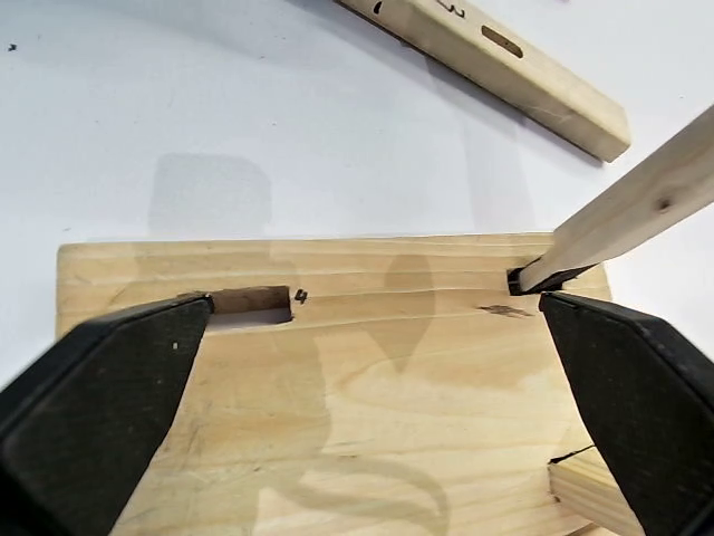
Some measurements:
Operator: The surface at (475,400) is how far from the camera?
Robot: 13.2cm or so.
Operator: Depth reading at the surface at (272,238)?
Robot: It's 16.0cm away.
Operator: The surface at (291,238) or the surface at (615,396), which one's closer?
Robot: I'd say the surface at (615,396).
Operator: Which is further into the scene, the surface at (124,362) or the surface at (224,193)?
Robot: My answer is the surface at (224,193).
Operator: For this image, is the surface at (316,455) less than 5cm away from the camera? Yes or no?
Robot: No
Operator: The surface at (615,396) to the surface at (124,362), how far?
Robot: Looks like 9.7cm.
